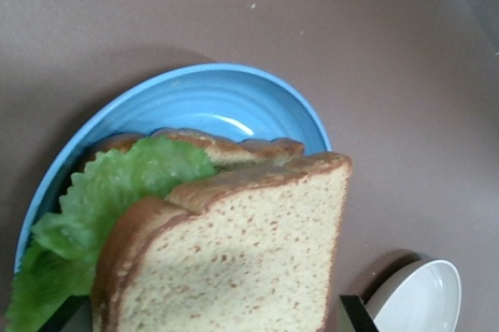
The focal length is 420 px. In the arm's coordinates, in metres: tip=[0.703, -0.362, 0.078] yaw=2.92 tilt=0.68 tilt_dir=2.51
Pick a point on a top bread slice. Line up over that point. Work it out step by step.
Top bread slice: pixel (228, 287)
Where the gripper would land: (208, 296)
Gap right in the image ≈ 0.009 m
Gap up in the image ≈ 0.000 m
Image right, in the arm's axes = (cos(yaw), sin(yaw)) = (cos(2.92), sin(2.92)) = (-0.976, 0.220)
Image up, in the arm's axes = (-sin(yaw), cos(yaw)) = (-0.220, -0.976)
Move = gap right × image right + gap up × image up = 0.009 × (-0.976, 0.220) + 0.000 × (-0.220, -0.976) = (-0.009, 0.002) m
Target = tip + move = (0.703, -0.362) + (-0.009, 0.002) = (0.694, -0.360) m
Distance to move = √((-0.009)² + 0.002²) = 0.009 m
Lined up before moving (within 0.02 m)? 0.009 < 0.02, so yes
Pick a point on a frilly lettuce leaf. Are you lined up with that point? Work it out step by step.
Frilly lettuce leaf: pixel (115, 200)
Where the gripper would land: (208, 296)
Gap right in the image ≈ -0.019 m
Gap up in the image ≈ 0.032 m
Image right, in the arm's axes = (cos(yaw), sin(yaw)) = (cos(2.92), sin(2.92)) = (-0.976, 0.220)
Image up, in the arm's axes = (-sin(yaw), cos(yaw)) = (-0.220, -0.976)
Move = gap right × image right + gap up × image up = -0.019 × (-0.976, 0.220) + 0.032 × (-0.220, -0.976) = (0.012, -0.035) m
Target = tip + move = (0.703, -0.362) + (0.012, -0.035) = (0.715, -0.397) m
Distance to move = √(0.012² + (-0.035)²) = 0.037 m
Lined up (within 0.02 m)? 0.037 ≥ 0.02, so no
